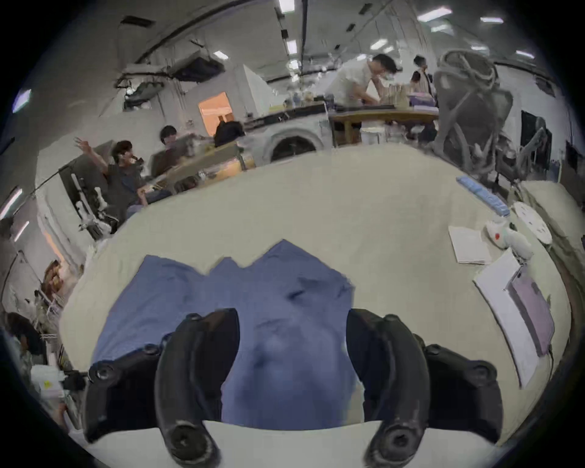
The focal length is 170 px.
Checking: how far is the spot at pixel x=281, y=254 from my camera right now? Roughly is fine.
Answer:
about 287mm
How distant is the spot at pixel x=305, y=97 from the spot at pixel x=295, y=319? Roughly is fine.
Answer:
about 1363mm
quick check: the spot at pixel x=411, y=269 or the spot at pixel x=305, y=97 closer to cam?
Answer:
the spot at pixel x=411, y=269
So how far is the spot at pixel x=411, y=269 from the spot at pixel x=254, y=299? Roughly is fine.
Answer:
about 232mm
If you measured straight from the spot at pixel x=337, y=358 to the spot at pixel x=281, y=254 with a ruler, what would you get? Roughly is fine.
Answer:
about 181mm
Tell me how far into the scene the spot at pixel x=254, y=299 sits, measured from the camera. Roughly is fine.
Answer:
about 233mm
